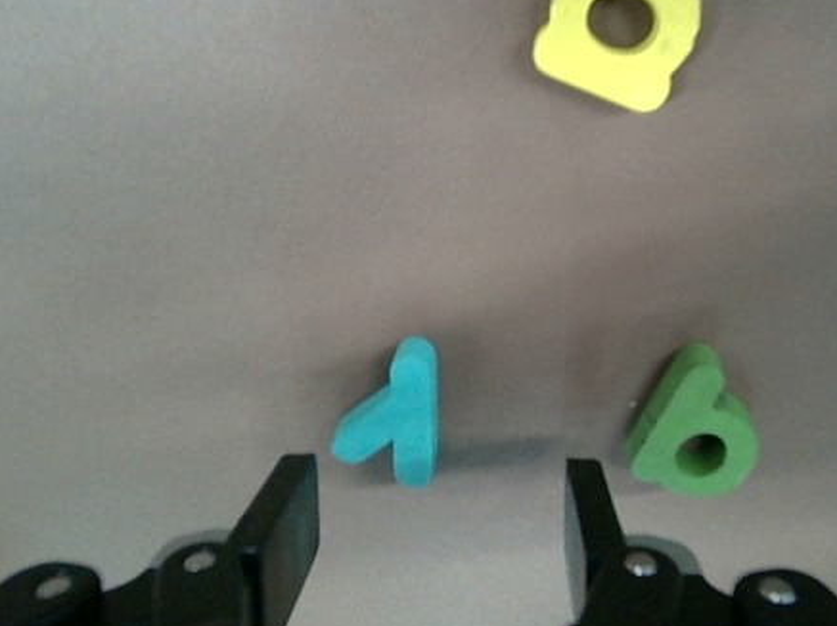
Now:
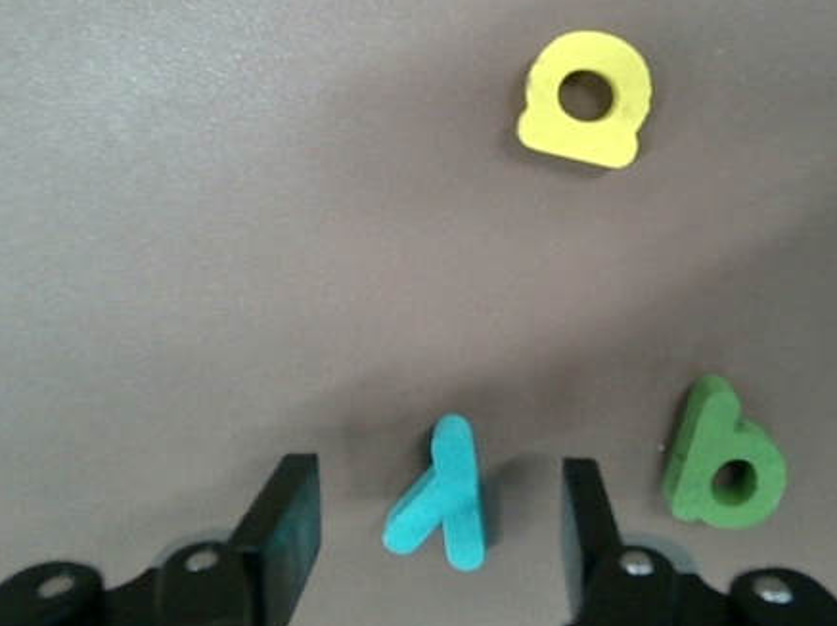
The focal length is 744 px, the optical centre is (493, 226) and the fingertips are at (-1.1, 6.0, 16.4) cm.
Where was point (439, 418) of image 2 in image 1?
[403, 338]
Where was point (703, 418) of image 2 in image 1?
[683, 388]
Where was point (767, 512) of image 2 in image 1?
[729, 486]
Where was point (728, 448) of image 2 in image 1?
[702, 422]
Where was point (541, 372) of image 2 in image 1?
[518, 310]
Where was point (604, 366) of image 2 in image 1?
[587, 315]
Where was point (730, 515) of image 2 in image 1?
[691, 485]
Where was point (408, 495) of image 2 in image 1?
[360, 408]
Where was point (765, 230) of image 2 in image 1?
[796, 202]
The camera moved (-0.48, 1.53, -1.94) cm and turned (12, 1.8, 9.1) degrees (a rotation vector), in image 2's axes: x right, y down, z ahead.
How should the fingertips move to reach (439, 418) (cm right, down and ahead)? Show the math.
In image 1: (403, 338)
Lens distortion: small
Corrected for the turn = (403, 338) rotated by (-12, -1.8, -9.1) degrees = (406, 521)
Disparity in y = 521 - 418 = 103 px
Pixels from centre = 521 - 226 = 295 px
Depth = (focal length · move down - pixels from centre · move ahead) / disparity = (744 · 1.53 - 295 · (-1.94)) / 103 = (1138.32 - (-572.3)) / 103 = 1710.62 / 103 = 16.6 cm
Right of the camera = (x - centre x) · depth / focal length = (439 - 493) · 16.6 / 744 = -1.2 cm
Down from the camera = (y - centre y) · depth / focal length = (418 - 226) · 16.6 / 744 = 4.3 cm
Offset = (right, down, depth) - fingertips = (-1.2, 4.3, 16.6) - (-1.1, 6.0, 16.4) = (-0.1, -1.7, 0.2) cm
Would the fingertips close on that exact spot? maybe
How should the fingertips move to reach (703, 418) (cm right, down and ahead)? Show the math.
In image 1: (683, 388)
Lens distortion: small
Corrected for the turn = (683, 388) rotated by (-12, -1.8, -9.1) degrees = (707, 525)
Disparity in y = 525 - 418 = 107 px
Pixels from centre = 525 - 226 = 299 px
Depth = (focal length · move down - pixels from centre · move ahead) / disparity = (744 · 1.53 - 299 · (-1.94)) / 107 = (1138.32 - (-580.06)) / 107 = 1718.38 / 107 = 16.1 cm
Right of the camera = (x - centre x) · depth / focal length = (703 - 493) · 16.1 / 744 = 4.5 cm
Down from the camera = (y - centre y) · depth / focal length = (418 - 226) · 16.1 / 744 = 4.2 cm
Offset = (right, down, depth) - fingertips = (4.5, 4.2, 16.1) - (-1.1, 6.0, 16.4) = (5.6, -1.8, -0.3) cm
Would the fingertips close on that exact spot? no
